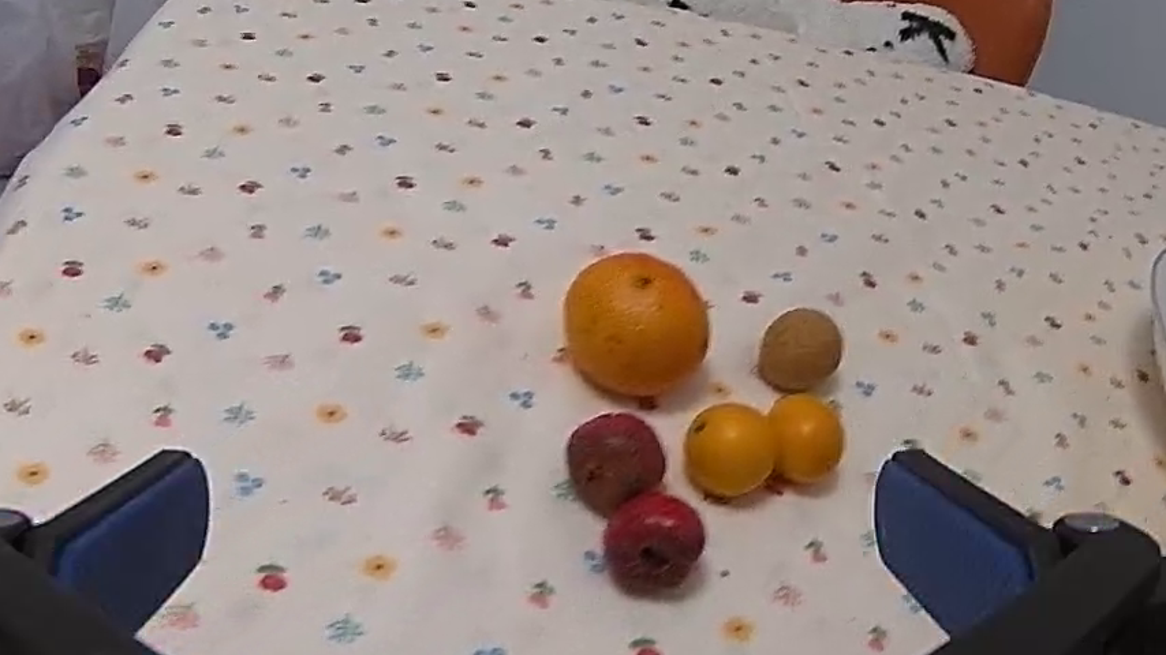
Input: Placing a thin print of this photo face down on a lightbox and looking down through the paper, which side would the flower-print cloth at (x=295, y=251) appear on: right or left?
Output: right
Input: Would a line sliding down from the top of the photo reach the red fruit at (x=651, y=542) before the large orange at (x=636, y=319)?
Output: no
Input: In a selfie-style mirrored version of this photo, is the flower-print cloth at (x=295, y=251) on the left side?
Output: no
